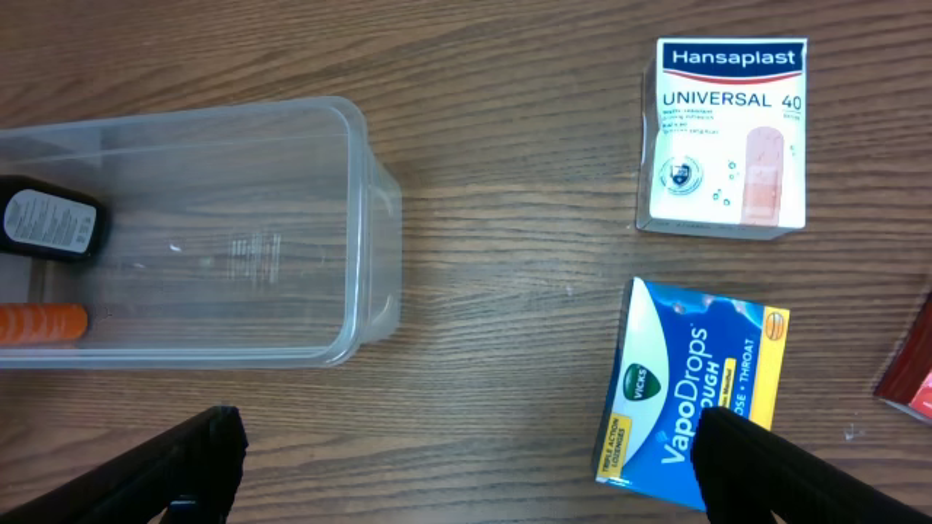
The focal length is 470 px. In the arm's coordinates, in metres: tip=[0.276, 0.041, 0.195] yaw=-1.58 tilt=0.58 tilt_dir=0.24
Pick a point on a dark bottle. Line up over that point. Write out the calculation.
Dark bottle: pixel (56, 219)
Spot straight below the gripper: (517, 359)
Offset right in the picture ≈ -0.311 m
Offset up in the picture ≈ 0.092 m
Picture right, in the arm's axes = (cos(yaw), sin(yaw)) = (cos(-1.58), sin(-1.58)) = (-0.009, -1.000)
Picture up, in the arm's axes = (-sin(yaw), cos(yaw)) = (1.000, -0.009)
Move = offset right × picture right + offset up × picture up = -0.311 × (-0.009, -1.000) + 0.092 × (1.000, -0.009) = (0.095, 0.310) m
Target = tip + move = (0.276, 0.041) + (0.095, 0.310) = (0.371, 0.351) m
Distance to move = √(0.095² + 0.310²) = 0.324 m
Already lined up (within 0.02 m)? 0.324 ≥ 0.02, so no
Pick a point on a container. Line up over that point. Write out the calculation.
Container: pixel (241, 277)
Spot straight below the gripper: (517, 359)
Offset right in the picture ≈ -0.199 m
Offset up in the picture ≈ 0.055 m
Picture right, in the arm's axes = (cos(yaw), sin(yaw)) = (cos(-1.58), sin(-1.58)) = (-0.009, -1.000)
Picture up, in the arm's axes = (-sin(yaw), cos(yaw)) = (1.000, -0.009)
Move = offset right × picture right + offset up × picture up = -0.199 × (-0.009, -1.000) + 0.055 × (1.000, -0.009) = (0.057, 0.199) m
Target = tip + move = (0.276, 0.041) + (0.057, 0.199) = (0.333, 0.240) m
Distance to move = √(0.057² + 0.199²) = 0.207 m
Already lined up (within 0.02 m)? 0.207 ≥ 0.02, so no
